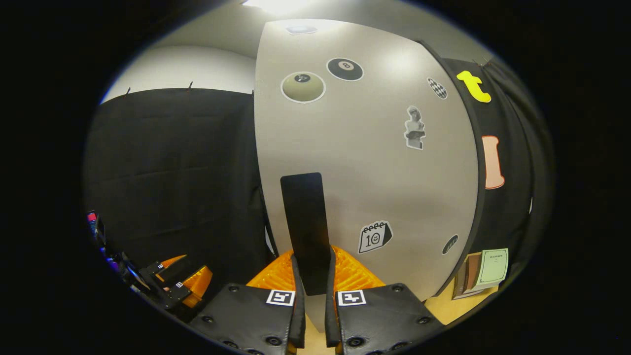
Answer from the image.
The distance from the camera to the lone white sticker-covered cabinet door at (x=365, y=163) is 14.3 centimeters.
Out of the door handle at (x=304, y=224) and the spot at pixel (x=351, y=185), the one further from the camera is the spot at pixel (x=351, y=185).
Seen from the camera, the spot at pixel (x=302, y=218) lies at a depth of 10.4 centimeters.
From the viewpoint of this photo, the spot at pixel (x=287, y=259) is 10.5 centimeters away.
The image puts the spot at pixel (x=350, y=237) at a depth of 14.7 centimeters.
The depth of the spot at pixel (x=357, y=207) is 14.5 centimeters.
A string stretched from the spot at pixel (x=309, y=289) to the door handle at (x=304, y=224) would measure 7.2 centimeters.
